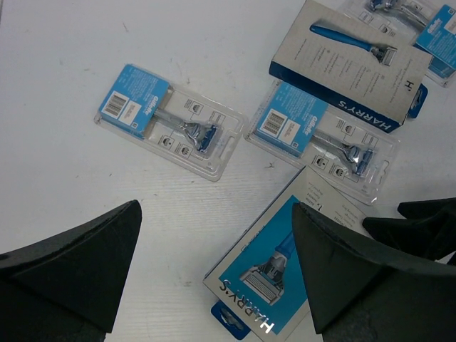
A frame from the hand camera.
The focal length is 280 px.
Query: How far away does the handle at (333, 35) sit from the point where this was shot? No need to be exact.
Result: About 377 mm
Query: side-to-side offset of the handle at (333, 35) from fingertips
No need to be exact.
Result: Right by 145 mm
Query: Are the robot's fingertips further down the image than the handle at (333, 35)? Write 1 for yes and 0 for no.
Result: 1
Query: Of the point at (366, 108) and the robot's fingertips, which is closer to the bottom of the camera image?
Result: The robot's fingertips
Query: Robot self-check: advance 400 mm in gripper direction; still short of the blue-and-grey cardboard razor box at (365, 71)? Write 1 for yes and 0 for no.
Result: 0
